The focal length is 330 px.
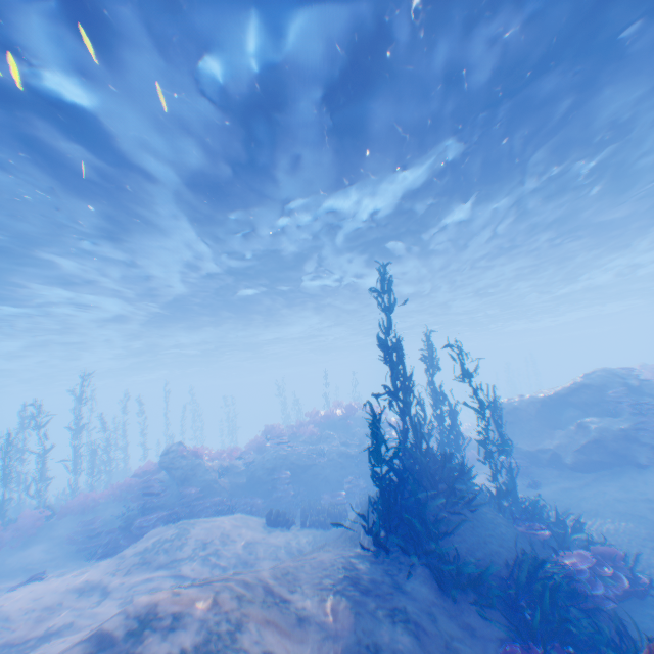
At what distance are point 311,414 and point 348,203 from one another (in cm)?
1460

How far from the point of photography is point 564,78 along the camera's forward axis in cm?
908

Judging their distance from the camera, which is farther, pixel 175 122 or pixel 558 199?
pixel 558 199

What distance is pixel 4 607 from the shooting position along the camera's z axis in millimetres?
7934

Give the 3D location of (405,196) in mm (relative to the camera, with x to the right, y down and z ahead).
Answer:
(3270, -5451, 13680)

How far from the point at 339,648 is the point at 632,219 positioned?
24728 millimetres

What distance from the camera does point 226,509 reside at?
44.4 feet

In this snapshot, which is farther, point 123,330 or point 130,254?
point 123,330

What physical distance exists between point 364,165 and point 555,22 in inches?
226

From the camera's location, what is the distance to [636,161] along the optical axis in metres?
13.3

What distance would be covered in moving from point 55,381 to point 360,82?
60553mm

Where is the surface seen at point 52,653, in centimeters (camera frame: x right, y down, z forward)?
(-475, 566, 566)

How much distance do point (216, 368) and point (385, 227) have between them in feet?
160

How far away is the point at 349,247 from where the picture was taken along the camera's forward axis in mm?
17703

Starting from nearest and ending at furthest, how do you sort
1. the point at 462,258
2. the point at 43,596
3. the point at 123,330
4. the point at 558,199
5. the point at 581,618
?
1. the point at 581,618
2. the point at 43,596
3. the point at 558,199
4. the point at 462,258
5. the point at 123,330

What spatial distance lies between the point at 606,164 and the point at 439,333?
3899 centimetres

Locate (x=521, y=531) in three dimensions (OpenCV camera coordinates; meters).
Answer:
(5.42, 5.70, 9.10)

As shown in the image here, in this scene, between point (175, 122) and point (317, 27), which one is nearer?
point (317, 27)

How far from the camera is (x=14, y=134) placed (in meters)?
8.64

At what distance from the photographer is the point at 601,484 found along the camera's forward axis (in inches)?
483

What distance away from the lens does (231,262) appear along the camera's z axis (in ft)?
57.7

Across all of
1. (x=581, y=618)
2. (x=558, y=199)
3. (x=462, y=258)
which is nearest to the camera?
(x=581, y=618)

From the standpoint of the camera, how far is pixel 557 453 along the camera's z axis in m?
13.9
